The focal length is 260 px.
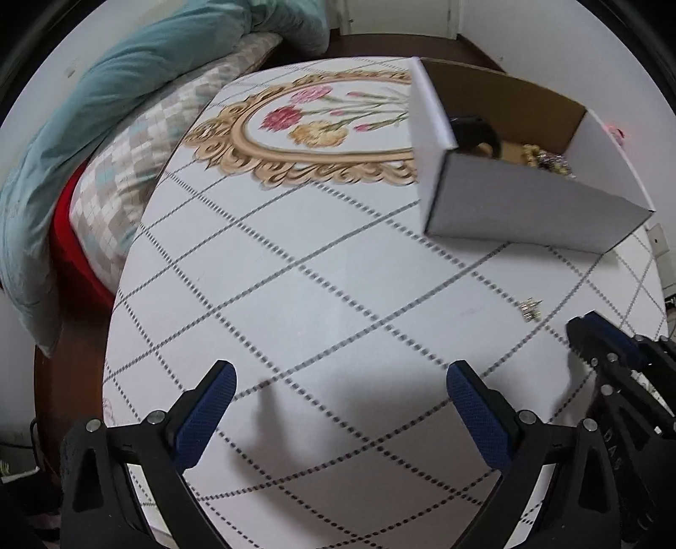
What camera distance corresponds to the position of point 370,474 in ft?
0.367

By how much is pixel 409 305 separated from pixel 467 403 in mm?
66

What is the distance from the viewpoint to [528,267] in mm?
138

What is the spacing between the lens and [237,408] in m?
0.131

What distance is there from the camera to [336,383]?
0.430 feet

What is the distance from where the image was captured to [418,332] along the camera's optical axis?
135mm

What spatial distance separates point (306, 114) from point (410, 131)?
4.07 inches

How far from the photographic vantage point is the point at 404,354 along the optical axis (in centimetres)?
13.2

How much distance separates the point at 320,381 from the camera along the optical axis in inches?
5.21

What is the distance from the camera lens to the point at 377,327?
0.455ft

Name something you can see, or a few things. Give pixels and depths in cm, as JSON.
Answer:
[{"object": "white box", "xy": [524, 207], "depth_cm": 11.0}, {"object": "white table", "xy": [321, 296], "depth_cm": 14.8}]

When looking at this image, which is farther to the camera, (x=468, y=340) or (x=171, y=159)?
(x=171, y=159)

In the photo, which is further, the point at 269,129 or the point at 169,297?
the point at 269,129

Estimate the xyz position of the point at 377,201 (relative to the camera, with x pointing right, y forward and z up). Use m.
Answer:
(0.025, 0.166, 0.057)

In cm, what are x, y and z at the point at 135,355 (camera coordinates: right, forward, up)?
(-15.7, 14.9, -5.2)

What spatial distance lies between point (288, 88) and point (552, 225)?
0.304m

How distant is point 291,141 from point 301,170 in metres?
0.042

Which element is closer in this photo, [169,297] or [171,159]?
[169,297]
